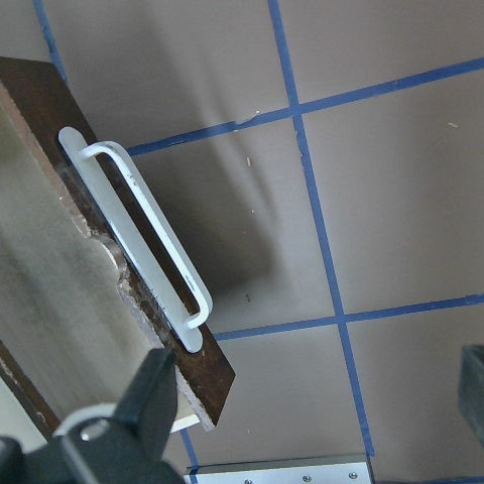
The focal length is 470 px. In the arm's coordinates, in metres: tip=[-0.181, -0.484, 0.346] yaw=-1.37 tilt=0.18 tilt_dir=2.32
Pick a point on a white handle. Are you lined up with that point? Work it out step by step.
White handle: at (81, 153)
Spot straight below the gripper: (353, 179)
Error right in the picture ≈ -0.199 m
Error up in the picture ≈ 0.045 m
Picture right, in the arm's axes = (cos(yaw), sin(yaw)) = (cos(-1.37), sin(-1.37)) = (0.199, -0.980)
Picture up, in the arm's axes = (-sin(yaw), cos(yaw)) = (0.980, 0.199)
Move = error right × picture right + error up × picture up = -0.199 × (0.199, -0.980) + 0.045 × (0.980, 0.199) = (0.004, 0.204) m
Goal = tip + move = (-0.181, -0.484) + (0.004, 0.204) = (-0.177, -0.280) m
Length of the move = √(0.004² + 0.204²) = 0.204 m
Lined up (within 0.02 m)? 0.204 ≥ 0.02, so no
